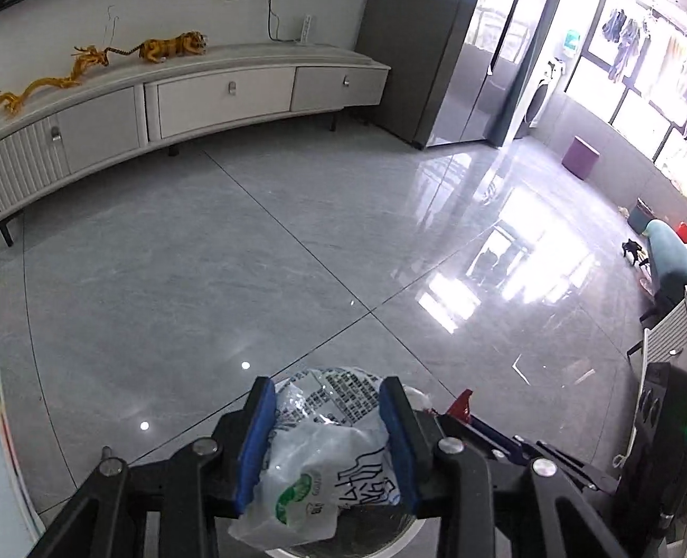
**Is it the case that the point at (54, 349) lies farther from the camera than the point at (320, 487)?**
Yes.

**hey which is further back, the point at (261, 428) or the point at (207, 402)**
point at (207, 402)

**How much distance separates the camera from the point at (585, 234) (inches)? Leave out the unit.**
63.9

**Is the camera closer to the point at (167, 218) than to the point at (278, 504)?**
No.

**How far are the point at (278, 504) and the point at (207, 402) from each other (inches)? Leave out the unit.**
23.1

